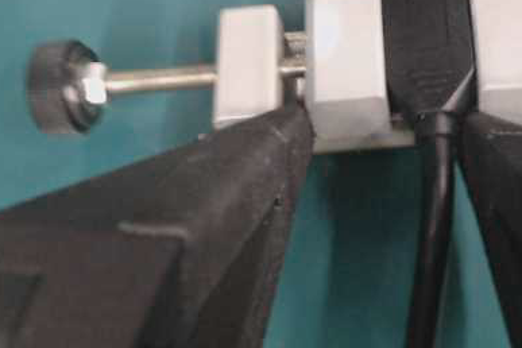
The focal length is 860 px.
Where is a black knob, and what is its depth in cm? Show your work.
Position in the image: (61, 109)
Edges: (63, 41), (63, 132)
Span in pixels = 132 - 41 = 91 px
Real span ≈ 1.8 cm
Depth = focal length × real span / span in pixels = 860 × 1.8 / 91 = 17.0 cm
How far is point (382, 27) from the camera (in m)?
0.166
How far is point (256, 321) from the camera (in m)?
0.137
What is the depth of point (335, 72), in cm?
16.3
